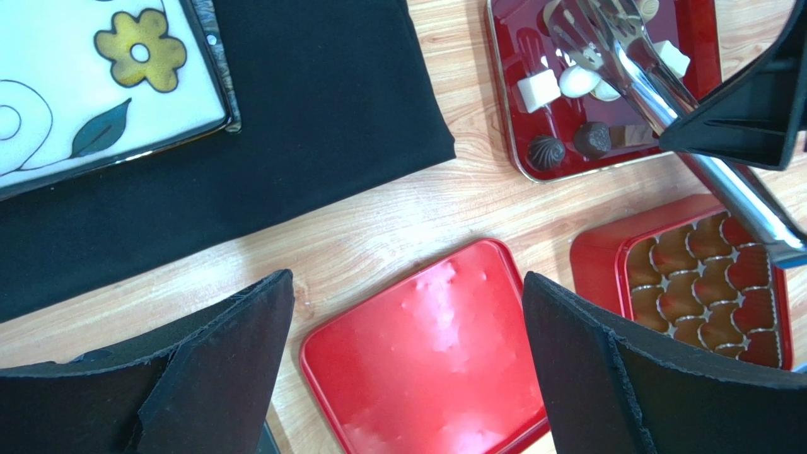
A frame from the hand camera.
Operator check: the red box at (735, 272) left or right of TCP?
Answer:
From the hand's current position, the red box at (735, 272) is to the right.
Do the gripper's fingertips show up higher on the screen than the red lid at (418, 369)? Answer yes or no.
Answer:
Yes.
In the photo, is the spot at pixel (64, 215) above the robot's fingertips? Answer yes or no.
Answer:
Yes.
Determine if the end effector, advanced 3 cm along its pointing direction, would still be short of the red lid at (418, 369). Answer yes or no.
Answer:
Yes.
